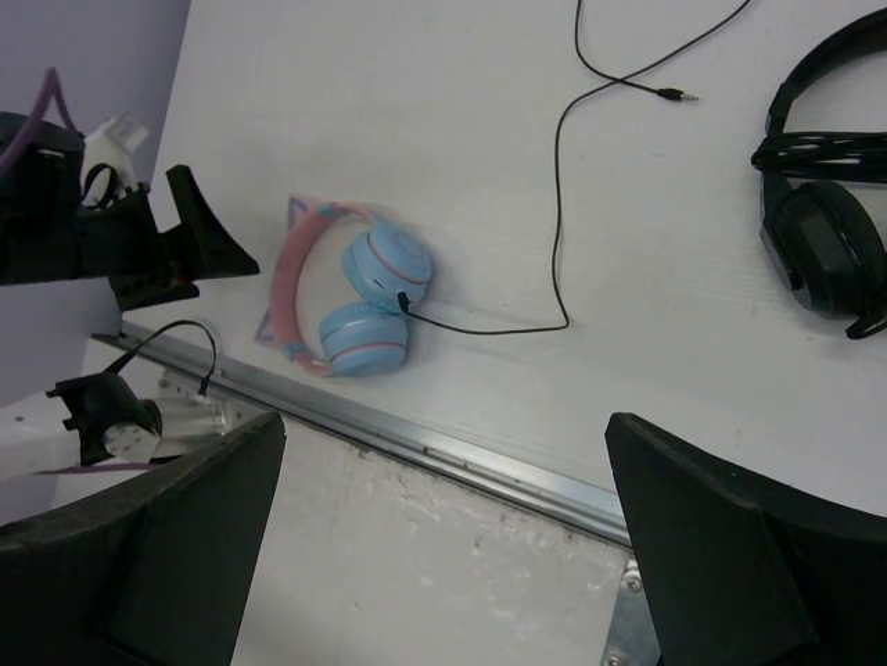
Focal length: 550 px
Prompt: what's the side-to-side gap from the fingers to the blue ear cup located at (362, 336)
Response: 0.074 m left.

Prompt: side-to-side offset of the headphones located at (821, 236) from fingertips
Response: 0.223 m right.

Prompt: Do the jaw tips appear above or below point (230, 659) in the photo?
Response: Above.

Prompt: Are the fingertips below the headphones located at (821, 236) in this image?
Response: Yes.

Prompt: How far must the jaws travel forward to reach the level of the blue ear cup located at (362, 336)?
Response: 0.242 m.

